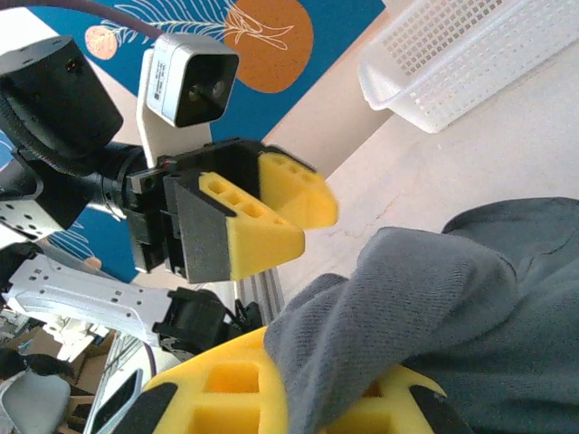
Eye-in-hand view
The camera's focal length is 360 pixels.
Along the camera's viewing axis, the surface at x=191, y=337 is 42.7 cm out.
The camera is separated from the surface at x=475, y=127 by 46.6 cm.
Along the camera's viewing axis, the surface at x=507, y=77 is 44.8 cm out.
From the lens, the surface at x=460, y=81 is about 44.1 cm away.
